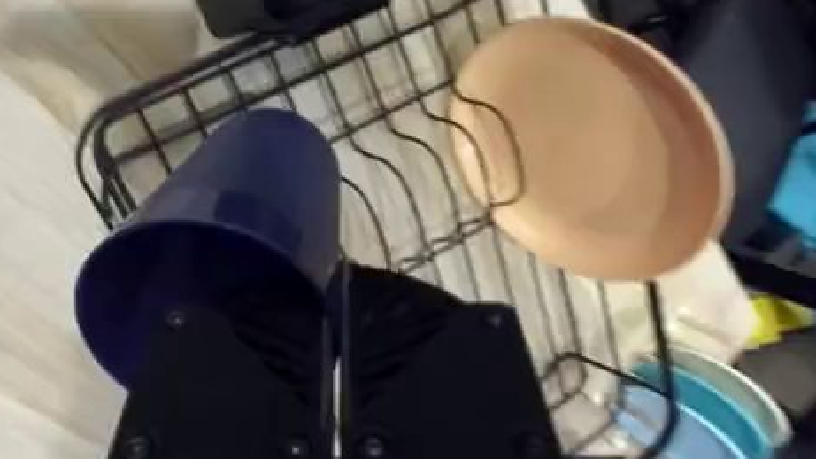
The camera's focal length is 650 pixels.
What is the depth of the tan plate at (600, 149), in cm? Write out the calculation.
Real size ~ 17.3 cm
Edges: (505, 28), (677, 267)
Size in the image = sqrt((677 - 505)**2 + (267 - 28)**2) = 294 px
Distance = focal length * real size / size in the image = 650 * 17.3 / 294 = 38.2 cm
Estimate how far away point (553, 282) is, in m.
0.54
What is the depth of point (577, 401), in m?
0.59
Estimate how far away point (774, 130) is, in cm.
126.4
